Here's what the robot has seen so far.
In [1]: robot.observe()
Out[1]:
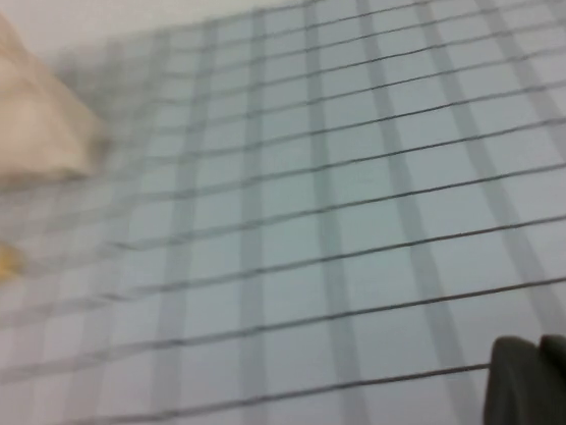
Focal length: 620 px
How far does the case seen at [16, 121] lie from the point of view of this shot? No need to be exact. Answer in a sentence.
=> In camera coordinates, the case seen at [16, 121] has a depth of 46 cm.
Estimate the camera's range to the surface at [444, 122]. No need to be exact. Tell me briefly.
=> The scene depth at the surface at [444, 122] is 41 cm.
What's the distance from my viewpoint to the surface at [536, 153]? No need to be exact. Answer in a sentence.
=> Looking through the camera, the surface at [536, 153] is about 37 cm away.
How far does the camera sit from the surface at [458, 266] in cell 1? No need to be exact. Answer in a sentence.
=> In camera coordinates, the surface at [458, 266] in cell 1 has a depth of 32 cm.
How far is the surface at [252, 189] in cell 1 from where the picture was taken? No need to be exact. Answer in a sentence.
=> The scene depth at the surface at [252, 189] in cell 1 is 41 cm.
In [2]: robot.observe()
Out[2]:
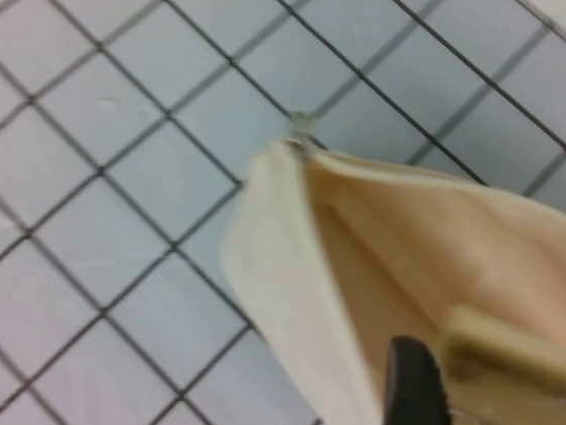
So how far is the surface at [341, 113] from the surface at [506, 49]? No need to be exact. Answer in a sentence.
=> Taking depth into account, the surface at [341, 113] and the surface at [506, 49] are 10 cm apart.
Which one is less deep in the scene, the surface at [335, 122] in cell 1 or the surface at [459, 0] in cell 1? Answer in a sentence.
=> Between the surface at [335, 122] in cell 1 and the surface at [459, 0] in cell 1, the one more in the foreground is the surface at [335, 122] in cell 1.
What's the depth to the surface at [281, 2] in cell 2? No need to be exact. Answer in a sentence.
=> The range from the camera to the surface at [281, 2] in cell 2 is 35 cm.
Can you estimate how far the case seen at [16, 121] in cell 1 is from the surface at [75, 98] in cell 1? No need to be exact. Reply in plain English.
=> Straight-line distance, the surface at [75, 98] in cell 1 to the case seen at [16, 121] in cell 1: 5 cm.
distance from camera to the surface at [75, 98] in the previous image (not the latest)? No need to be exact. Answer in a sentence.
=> Relative to the camera, the surface at [75, 98] in the previous image (not the latest) sits at a depth of 48 cm.
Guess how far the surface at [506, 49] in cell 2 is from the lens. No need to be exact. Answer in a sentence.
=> The camera's distance to the surface at [506, 49] in cell 2 comes out to 34 cm.
